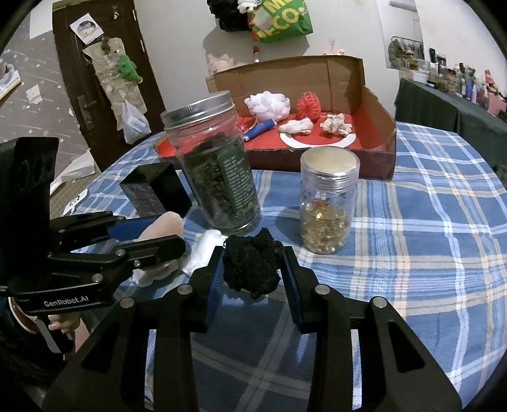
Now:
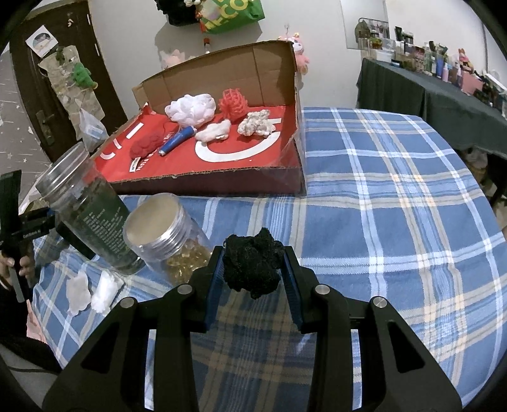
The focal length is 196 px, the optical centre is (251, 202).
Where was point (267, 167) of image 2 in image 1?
[373, 150]
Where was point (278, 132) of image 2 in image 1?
[353, 134]
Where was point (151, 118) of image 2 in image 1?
hidden
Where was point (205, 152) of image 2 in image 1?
[293, 142]
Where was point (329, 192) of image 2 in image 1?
[406, 179]
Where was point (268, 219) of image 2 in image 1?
[370, 192]
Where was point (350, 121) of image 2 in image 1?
[406, 132]
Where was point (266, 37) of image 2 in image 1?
[312, 51]
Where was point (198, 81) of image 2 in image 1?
[270, 82]
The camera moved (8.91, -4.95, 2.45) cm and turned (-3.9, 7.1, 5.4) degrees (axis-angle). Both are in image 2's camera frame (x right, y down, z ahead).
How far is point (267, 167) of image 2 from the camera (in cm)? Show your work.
In image 1: (373, 150)
Lens distortion: too large to triangulate
Estimated depth ≈ 16.0 cm
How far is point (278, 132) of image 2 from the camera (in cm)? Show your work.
In image 1: (353, 134)
Lens distortion: too large to triangulate
Estimated depth ≈ 28.4 cm
